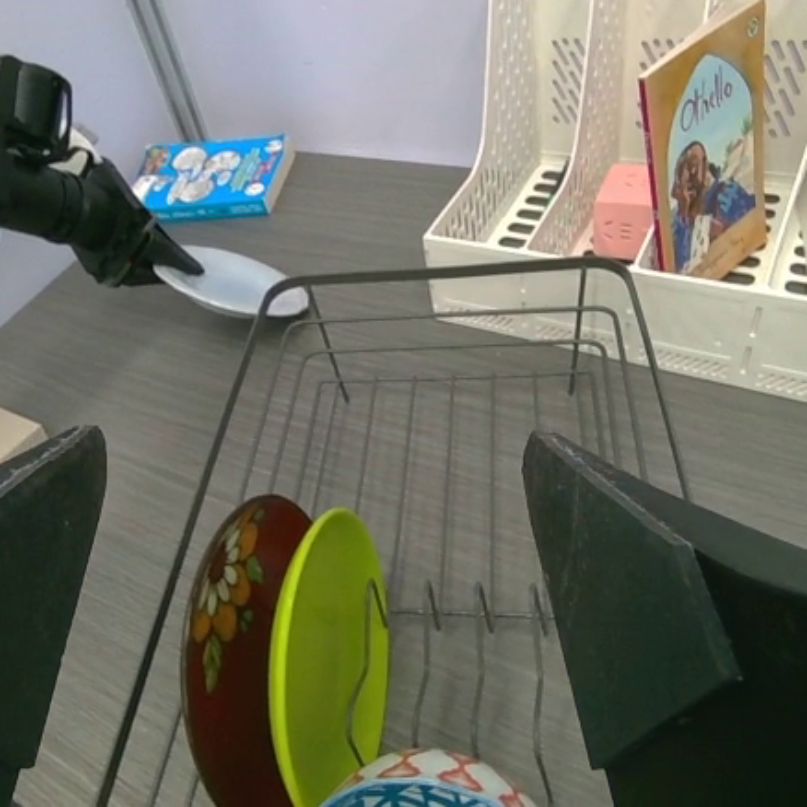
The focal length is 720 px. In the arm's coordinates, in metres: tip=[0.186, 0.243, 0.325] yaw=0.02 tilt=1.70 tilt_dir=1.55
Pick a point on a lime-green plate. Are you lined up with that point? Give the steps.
Lime-green plate: at (319, 654)
Where the gripper would land if lowered vertically: (441, 768)
Gap right in the picture ≈ -0.052 m
Gap up in the picture ≈ 0.056 m
Picture right, in the arm's axes = (cos(yaw), sin(yaw)) = (cos(0.02), sin(0.02)) = (1.000, 0.020)
Picture up, in the arm's axes = (-sin(yaw), cos(yaw)) = (-0.020, 1.000)
Move = gap right · picture right + gap up · picture up = -0.052 · (1.000, 0.020) + 0.056 · (-0.020, 1.000) = (-0.053, 0.055) m
Goal = tip + move = (0.186, 0.243) + (-0.053, 0.055) = (0.133, 0.298) m
Length of the move = √((-0.053)² + 0.055²) = 0.076 m
Lined up (within 0.02 m)? 0.076 ≥ 0.02, so no
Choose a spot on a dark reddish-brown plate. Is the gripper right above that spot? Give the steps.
Dark reddish-brown plate: at (251, 549)
Where the gripper would land if lowered vertically: (441, 768)
Gap right in the picture ≈ -0.082 m
Gap up in the picture ≈ 0.105 m
Picture right, in the arm's axes = (cos(yaw), sin(yaw)) = (cos(0.02), sin(0.02)) = (1.000, 0.020)
Picture up, in the arm's axes = (-sin(yaw), cos(yaw)) = (-0.020, 1.000)
Move = gap right · picture right + gap up · picture up = -0.082 · (1.000, 0.020) + 0.105 · (-0.020, 1.000) = (-0.084, 0.103) m
Goal = tip + move = (0.186, 0.243) + (-0.084, 0.103) = (0.102, 0.346) m
Length of the move = √((-0.084)² + 0.103²) = 0.133 m
Lined up (within 0.02 m)? 0.133 ≥ 0.02, so no
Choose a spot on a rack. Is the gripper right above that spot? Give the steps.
Rack: at (804, 338)
Where the gripper would land if lowered vertically: (441, 768)
Gap right in the picture ≈ 0.253 m
Gap up in the picture ≈ 0.249 m
Picture right, in the arm's axes = (cos(yaw), sin(yaw)) = (cos(0.02), sin(0.02)) = (1.000, 0.020)
Picture up, in the arm's axes = (-sin(yaw), cos(yaw)) = (-0.020, 1.000)
Move = gap right · picture right + gap up · picture up = 0.253 · (1.000, 0.020) + 0.249 · (-0.020, 1.000) = (0.248, 0.254) m
Goal = tip + move = (0.186, 0.243) + (0.248, 0.254) = (0.434, 0.497) m
Length of the move = √(0.248² + 0.254²) = 0.355 m
Lined up (within 0.02 m)? 0.355 ≥ 0.02, so no
